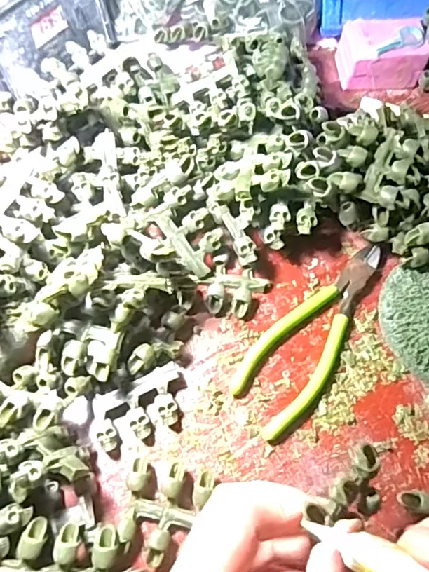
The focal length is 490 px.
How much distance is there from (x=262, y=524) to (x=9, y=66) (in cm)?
36.9

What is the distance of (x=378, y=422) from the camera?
12.72 inches

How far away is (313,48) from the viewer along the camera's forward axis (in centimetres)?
47.2

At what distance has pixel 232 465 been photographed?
31.0 cm

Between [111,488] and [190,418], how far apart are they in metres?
0.065

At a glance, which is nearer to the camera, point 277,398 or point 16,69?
point 277,398

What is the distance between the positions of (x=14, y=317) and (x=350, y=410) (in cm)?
23.0

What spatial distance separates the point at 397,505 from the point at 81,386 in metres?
0.209

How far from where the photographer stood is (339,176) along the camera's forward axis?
1.091ft

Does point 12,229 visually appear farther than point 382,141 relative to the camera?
No

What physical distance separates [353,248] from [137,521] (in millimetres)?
245

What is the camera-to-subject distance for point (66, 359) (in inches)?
11.86

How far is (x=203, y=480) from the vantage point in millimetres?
292

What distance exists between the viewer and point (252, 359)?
0.336 metres

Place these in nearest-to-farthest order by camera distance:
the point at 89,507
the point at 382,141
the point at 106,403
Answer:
1. the point at 89,507
2. the point at 106,403
3. the point at 382,141

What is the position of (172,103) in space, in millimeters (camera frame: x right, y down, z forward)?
(-35, -152, 414)

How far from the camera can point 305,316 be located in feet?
1.152

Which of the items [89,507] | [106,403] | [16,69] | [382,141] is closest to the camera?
[89,507]

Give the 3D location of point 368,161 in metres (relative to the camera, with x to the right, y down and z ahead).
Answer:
(0.107, -0.086, 0.343)

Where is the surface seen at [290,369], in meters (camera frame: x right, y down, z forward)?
(0.053, 0.058, 0.337)

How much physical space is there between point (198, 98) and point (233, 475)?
29.2cm

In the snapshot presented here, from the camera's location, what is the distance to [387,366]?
33.7cm

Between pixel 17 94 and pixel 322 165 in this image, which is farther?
pixel 17 94
